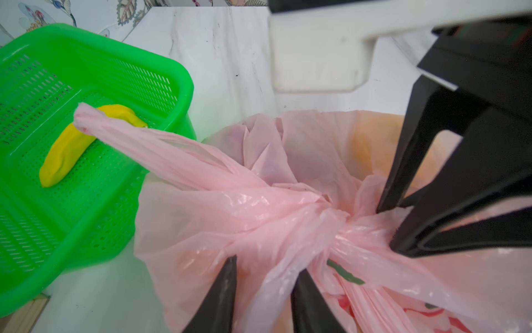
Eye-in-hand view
gripper advance to level with the banana at (67, 149) - 0.199 metres
the green perforated basket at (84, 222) distance (gripper tips) - 0.158 metres
